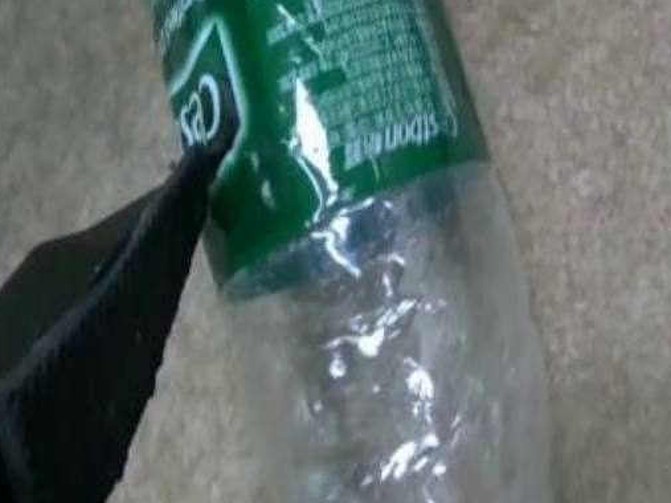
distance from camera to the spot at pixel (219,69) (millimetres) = 125
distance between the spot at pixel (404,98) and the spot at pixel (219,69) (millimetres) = 35
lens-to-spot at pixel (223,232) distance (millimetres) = 126
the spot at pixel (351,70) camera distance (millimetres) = 119
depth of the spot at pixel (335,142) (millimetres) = 116
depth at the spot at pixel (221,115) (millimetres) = 125
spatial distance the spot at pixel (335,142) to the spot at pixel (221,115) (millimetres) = 24
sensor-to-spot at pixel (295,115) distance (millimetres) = 118
